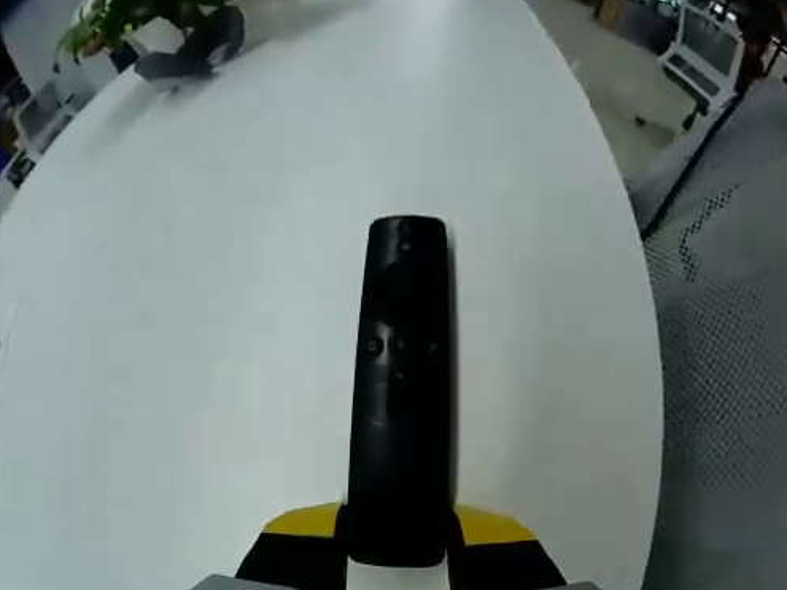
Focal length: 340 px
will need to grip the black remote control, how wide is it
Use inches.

About 1.4 in

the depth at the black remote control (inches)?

About 4.3 in

